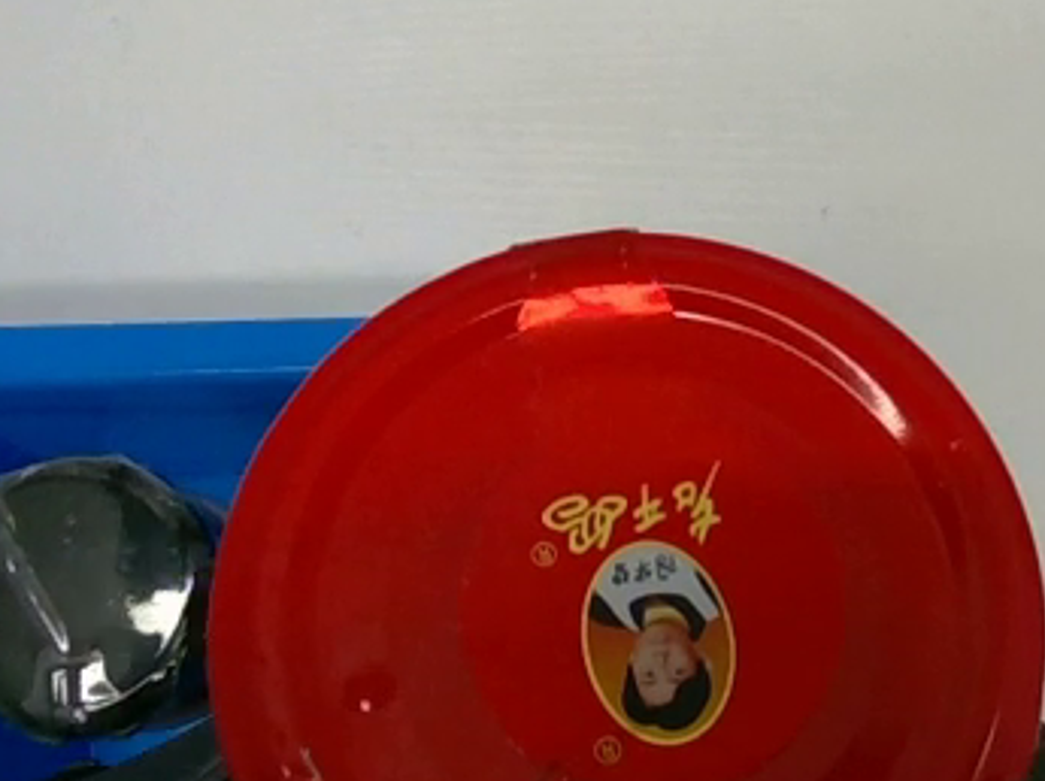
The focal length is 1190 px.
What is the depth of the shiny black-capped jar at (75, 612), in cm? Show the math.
Actual size ≈ 4.0 cm
Opposite edges: (75, 458), (75, 740)
Apparent size = 740 - 458 = 282 px
Depth = focal length · actual size / apparent size = 1190 · 4.0 / 282 = 16.9 cm
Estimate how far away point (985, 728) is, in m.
0.091
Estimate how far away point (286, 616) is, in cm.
8.8
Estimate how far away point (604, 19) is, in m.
0.301
